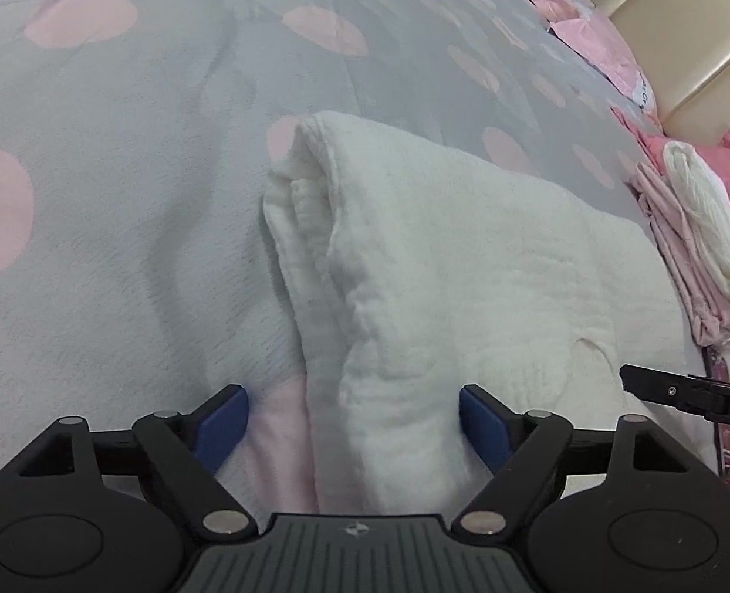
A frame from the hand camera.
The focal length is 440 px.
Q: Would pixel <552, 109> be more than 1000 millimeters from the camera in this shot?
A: No.
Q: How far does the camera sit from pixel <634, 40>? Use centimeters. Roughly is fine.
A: About 104 centimeters.
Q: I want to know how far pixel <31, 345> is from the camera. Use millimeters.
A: About 113 millimeters.
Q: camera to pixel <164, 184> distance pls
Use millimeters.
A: About 164 millimeters.
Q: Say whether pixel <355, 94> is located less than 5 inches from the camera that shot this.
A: No.
